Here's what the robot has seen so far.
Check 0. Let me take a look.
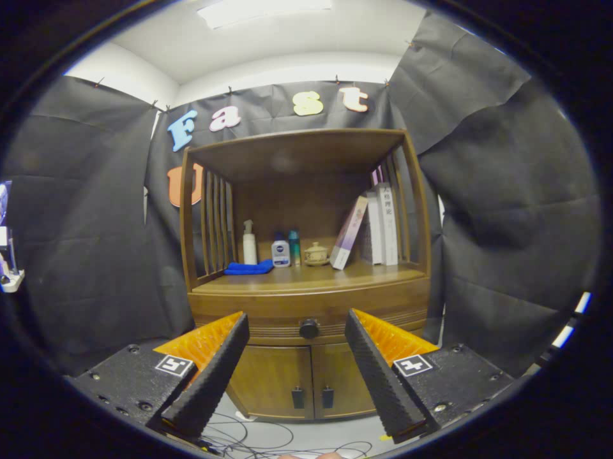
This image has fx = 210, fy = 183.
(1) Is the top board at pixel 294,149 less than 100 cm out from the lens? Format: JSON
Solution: {"estimate": true}
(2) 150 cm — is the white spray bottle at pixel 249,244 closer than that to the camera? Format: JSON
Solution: {"estimate": true}
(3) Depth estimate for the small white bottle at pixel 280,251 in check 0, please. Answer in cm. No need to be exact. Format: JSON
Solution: {"estimate_cm": 70}
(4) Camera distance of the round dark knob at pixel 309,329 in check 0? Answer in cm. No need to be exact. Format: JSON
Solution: {"estimate_cm": 34}
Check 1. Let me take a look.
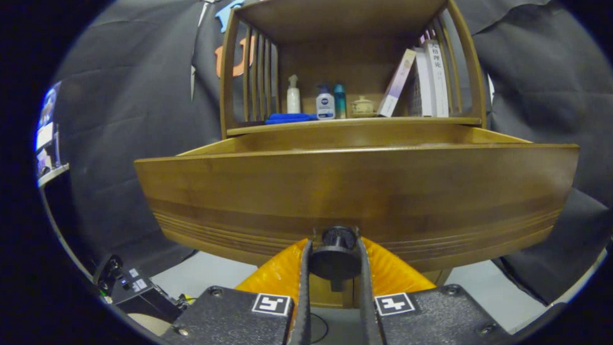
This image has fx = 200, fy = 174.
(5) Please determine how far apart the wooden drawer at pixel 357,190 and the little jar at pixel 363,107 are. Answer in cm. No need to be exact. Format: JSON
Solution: {"estimate_cm": 50}
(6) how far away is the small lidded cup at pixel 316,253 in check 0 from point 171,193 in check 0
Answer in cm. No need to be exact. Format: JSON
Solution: {"estimate_cm": 98}
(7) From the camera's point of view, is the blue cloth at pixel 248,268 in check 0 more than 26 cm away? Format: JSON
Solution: {"estimate": true}
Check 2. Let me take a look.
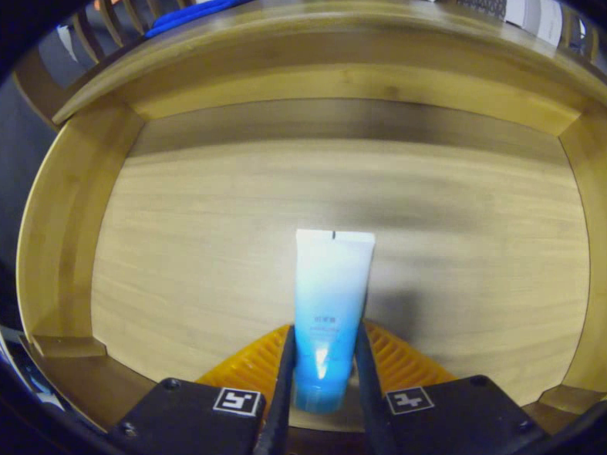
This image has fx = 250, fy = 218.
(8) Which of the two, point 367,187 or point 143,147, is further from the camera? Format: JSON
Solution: {"estimate": "point 143,147"}
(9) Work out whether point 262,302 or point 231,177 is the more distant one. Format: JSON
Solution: {"estimate": "point 231,177"}
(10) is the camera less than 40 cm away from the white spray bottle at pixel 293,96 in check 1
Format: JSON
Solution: {"estimate": false}
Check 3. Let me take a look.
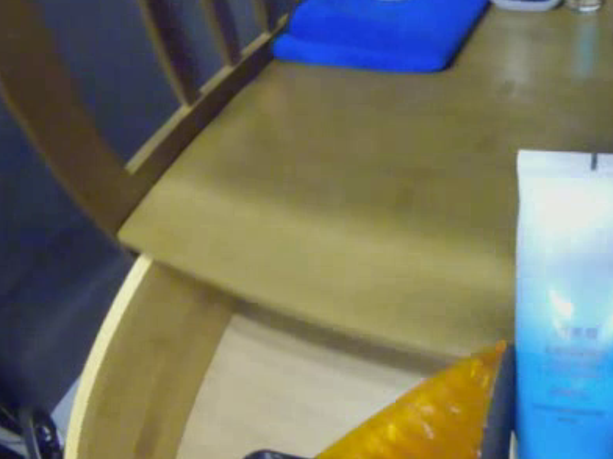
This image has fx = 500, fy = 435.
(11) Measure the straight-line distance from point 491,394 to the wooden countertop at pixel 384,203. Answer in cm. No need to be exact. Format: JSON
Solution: {"estimate_cm": 15}
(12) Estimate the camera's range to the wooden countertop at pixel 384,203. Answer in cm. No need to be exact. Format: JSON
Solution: {"estimate_cm": 25}
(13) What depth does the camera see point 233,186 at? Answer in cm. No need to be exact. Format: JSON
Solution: {"estimate_cm": 29}
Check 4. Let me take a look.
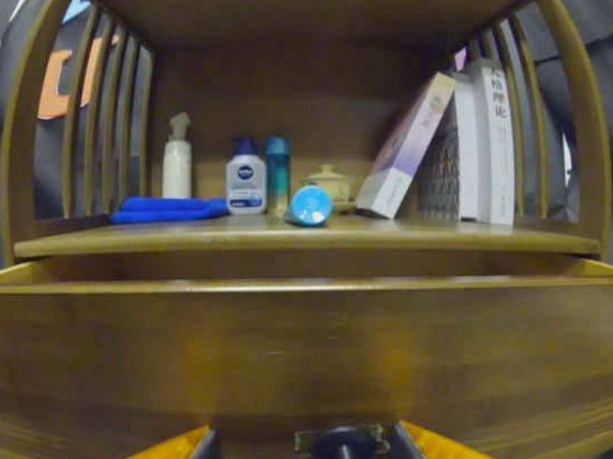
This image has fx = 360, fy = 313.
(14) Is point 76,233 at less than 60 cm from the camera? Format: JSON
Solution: {"estimate": true}
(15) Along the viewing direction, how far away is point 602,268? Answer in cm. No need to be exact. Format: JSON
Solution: {"estimate_cm": 22}
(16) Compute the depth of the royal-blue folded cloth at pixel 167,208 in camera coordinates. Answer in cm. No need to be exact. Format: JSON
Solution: {"estimate_cm": 44}
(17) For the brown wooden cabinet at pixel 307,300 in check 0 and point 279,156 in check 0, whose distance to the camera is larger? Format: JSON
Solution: {"estimate": "point 279,156 in check 0"}
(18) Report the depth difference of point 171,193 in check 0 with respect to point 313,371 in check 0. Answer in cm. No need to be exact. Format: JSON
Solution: {"estimate_cm": 68}
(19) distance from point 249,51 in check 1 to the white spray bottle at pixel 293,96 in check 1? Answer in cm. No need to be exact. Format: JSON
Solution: {"estimate_cm": 24}
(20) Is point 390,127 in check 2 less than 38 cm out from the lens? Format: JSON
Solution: {"estimate": true}
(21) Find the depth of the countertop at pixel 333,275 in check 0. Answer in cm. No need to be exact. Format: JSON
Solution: {"estimate_cm": 50}
